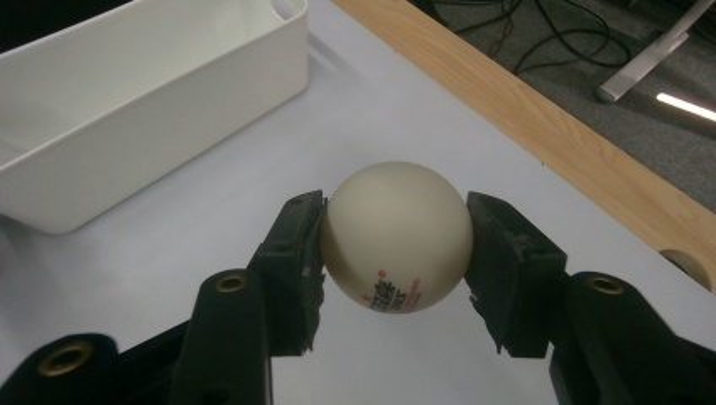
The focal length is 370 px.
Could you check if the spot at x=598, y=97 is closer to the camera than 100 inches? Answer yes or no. Yes
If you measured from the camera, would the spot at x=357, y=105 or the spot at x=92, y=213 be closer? The spot at x=92, y=213
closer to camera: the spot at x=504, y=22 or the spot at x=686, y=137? The spot at x=686, y=137
